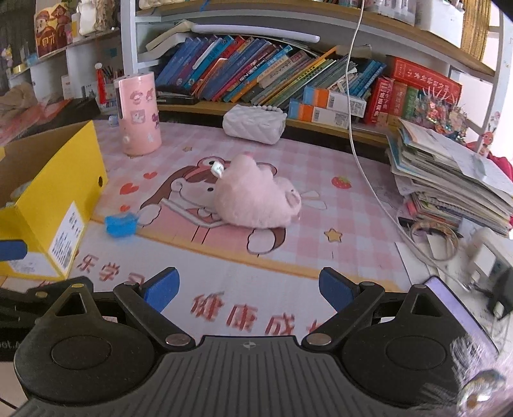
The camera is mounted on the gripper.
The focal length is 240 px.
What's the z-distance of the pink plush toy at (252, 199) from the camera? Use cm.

It's 26.4 centimeters away.

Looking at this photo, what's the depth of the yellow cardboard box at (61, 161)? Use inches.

Looks like 8.8 inches.

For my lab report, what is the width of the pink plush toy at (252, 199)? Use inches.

roughly 3.9 inches

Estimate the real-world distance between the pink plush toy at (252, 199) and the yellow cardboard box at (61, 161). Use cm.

I get 24.2 centimeters.

